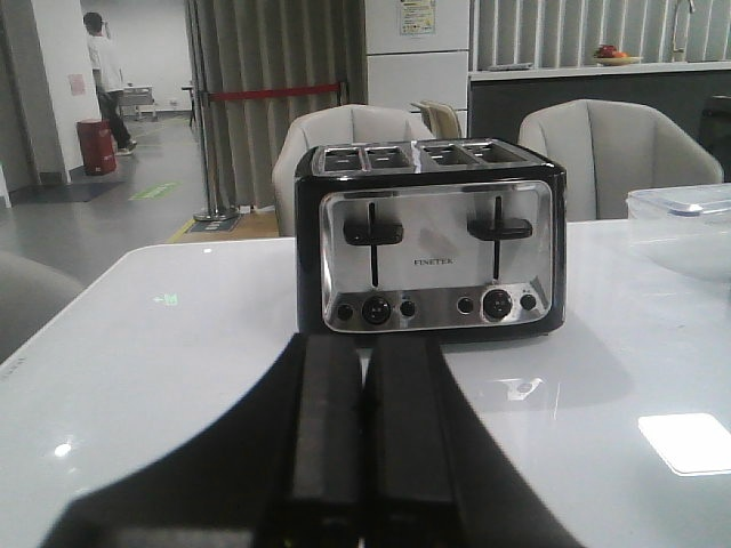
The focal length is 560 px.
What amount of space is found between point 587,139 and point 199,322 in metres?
1.132

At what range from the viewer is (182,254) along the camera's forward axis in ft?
2.894

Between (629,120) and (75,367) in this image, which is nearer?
(75,367)

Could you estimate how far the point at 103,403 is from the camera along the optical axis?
493 millimetres

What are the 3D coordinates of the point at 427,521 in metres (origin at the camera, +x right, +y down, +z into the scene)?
(0.007, 0.032, 0.067)

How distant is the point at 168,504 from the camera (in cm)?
6.1

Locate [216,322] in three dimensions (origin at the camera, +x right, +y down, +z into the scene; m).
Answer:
(-0.172, 0.085, 0.642)

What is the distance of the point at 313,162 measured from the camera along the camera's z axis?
0.591 metres

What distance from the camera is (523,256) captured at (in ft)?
1.726

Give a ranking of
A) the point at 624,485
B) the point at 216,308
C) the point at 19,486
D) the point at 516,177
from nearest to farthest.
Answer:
the point at 624,485, the point at 19,486, the point at 516,177, the point at 216,308

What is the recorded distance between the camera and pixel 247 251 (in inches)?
34.70

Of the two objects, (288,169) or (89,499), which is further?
(288,169)

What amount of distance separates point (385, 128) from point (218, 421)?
151.5 cm

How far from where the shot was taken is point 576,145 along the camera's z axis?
1404 millimetres

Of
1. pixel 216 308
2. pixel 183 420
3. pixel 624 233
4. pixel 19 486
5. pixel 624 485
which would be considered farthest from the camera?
pixel 624 233

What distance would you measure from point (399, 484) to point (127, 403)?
0.483 metres

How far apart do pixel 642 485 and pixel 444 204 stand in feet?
0.869

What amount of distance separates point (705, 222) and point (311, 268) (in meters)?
0.501

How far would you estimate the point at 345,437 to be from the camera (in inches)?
3.30

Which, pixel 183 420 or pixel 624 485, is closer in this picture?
pixel 624 485

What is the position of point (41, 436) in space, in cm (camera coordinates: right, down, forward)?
(-25.9, 15.0, 45.0)

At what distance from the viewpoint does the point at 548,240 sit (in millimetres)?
521

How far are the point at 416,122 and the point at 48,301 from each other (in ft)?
3.534
